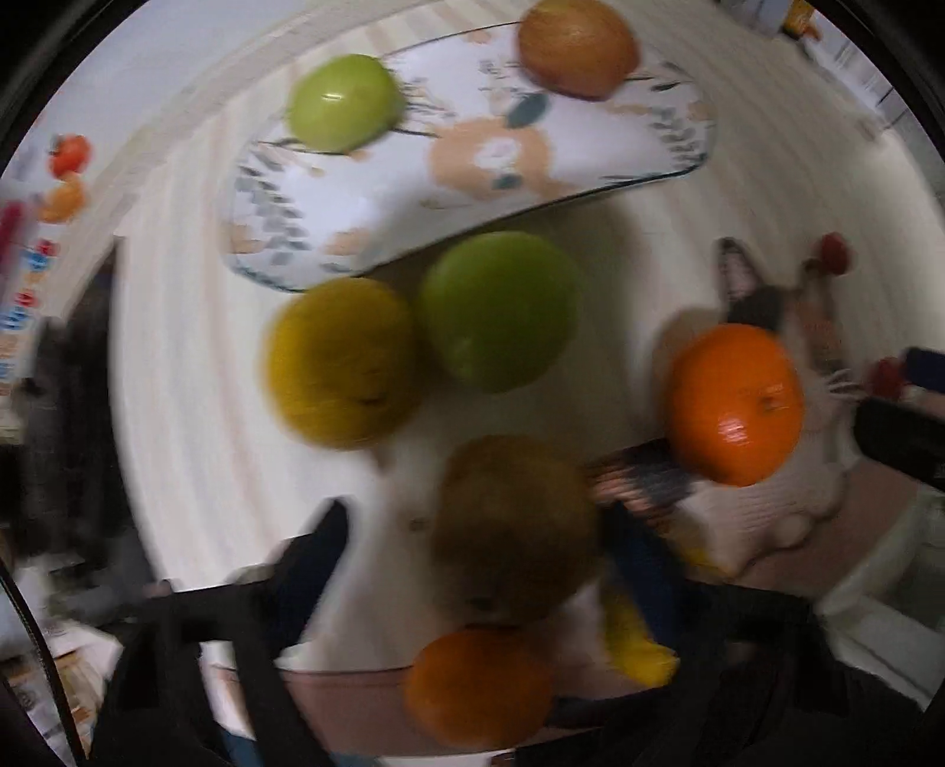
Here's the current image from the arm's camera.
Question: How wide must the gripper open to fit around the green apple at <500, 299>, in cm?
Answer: Maybe 5.1 cm.

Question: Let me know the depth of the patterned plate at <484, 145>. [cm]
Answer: Somewhere near 15.3 cm.

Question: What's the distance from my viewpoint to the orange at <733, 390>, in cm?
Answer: Close to 9.9 cm.

